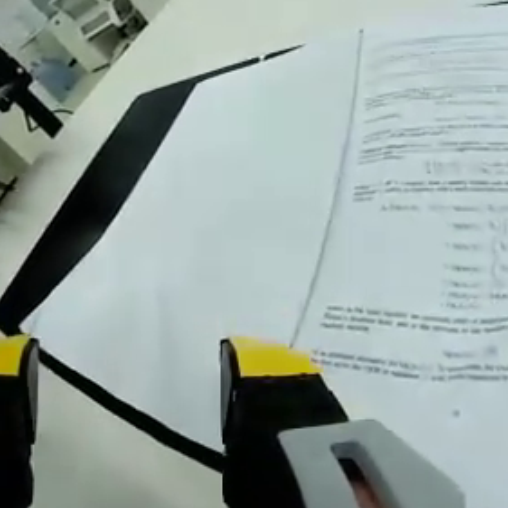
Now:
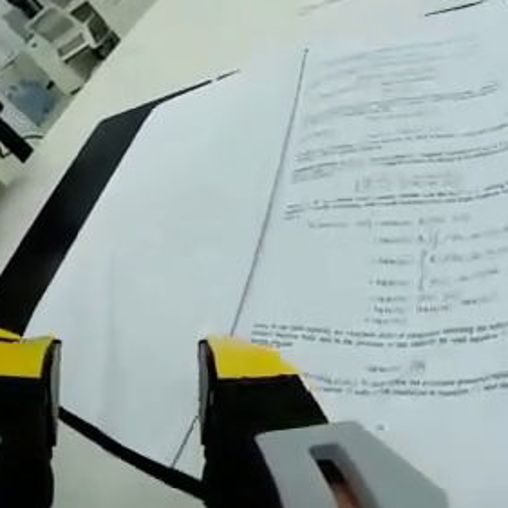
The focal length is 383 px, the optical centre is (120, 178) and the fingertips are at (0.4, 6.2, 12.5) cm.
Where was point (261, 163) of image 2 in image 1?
[323, 143]
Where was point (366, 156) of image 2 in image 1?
[434, 140]
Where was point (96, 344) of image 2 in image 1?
[142, 320]
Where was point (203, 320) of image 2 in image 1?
[266, 301]
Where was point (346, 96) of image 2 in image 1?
[408, 80]
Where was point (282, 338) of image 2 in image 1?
[359, 323]
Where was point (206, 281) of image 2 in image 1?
[271, 260]
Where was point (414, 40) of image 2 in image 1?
[472, 30]
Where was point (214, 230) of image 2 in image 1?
[277, 209]
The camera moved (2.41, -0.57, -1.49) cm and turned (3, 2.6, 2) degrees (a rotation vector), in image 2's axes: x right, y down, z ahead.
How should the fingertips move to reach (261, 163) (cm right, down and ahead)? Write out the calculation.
In image 1: (323, 143)
Lens distortion: too large to triangulate
Estimated depth: about 22.8 cm
Right of the camera: about 8.8 cm
Down from the camera: about -0.9 cm
From the fingertips = (right, down, depth) - fingertips = (8.8, -0.9, 22.8) - (0.4, 6.2, 12.5) = (8.4, -7.1, 10.3) cm
Would the fingertips close on that exact spot? no
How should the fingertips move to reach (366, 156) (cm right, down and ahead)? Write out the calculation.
In image 1: (434, 140)
Lens distortion: too large to triangulate
Estimated depth: about 17.0 cm
Right of the camera: about 12.8 cm
Down from the camera: about -1.2 cm
From the fingertips = (right, down, depth) - fingertips = (12.8, -1.2, 17.0) - (0.4, 6.2, 12.5) = (12.4, -7.4, 4.5) cm
Would the fingertips close on that exact spot? no
